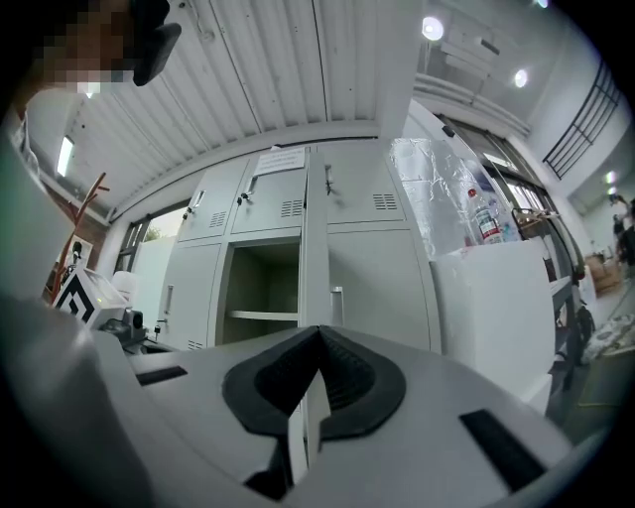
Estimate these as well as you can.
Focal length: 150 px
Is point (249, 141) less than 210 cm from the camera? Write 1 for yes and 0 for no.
1

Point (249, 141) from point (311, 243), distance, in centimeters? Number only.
184.0

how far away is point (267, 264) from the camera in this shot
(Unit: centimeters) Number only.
76.1

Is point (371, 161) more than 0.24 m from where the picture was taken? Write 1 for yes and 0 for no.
1

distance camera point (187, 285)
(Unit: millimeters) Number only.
404

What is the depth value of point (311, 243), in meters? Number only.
0.128

